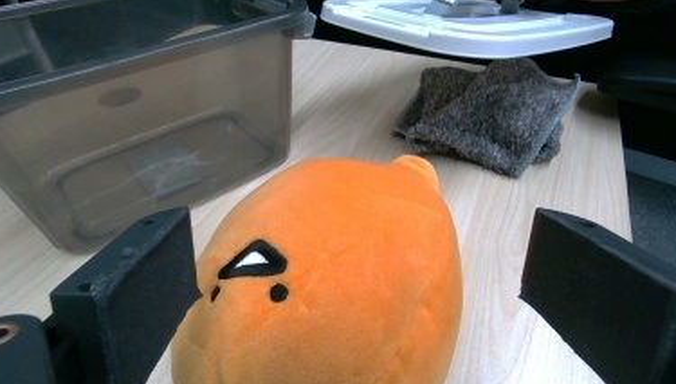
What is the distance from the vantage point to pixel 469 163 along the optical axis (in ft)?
1.14

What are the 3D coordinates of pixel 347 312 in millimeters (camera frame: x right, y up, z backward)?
(3, -37, -118)

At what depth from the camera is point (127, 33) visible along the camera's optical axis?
0.33 metres

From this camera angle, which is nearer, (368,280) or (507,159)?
(368,280)

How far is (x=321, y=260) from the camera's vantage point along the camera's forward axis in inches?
4.95

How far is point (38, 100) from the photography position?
193mm

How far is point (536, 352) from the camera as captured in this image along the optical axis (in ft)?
0.71

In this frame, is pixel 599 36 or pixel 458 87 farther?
pixel 458 87

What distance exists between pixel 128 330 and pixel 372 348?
0.239 ft

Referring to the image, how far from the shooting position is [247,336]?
114 millimetres

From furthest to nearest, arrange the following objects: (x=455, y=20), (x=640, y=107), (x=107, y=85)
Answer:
(x=640, y=107) > (x=455, y=20) > (x=107, y=85)

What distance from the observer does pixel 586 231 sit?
0.08m

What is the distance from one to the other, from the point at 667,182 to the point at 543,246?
65.14 inches

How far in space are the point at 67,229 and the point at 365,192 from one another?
8.31 inches

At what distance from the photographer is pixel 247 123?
294 millimetres

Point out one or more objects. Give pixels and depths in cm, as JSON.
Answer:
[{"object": "folded dark grey cloth", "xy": [487, 114], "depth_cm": 33.8}]

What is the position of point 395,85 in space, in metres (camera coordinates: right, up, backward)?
(0.066, 0.122, -0.456)

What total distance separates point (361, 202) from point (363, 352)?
2.09 inches
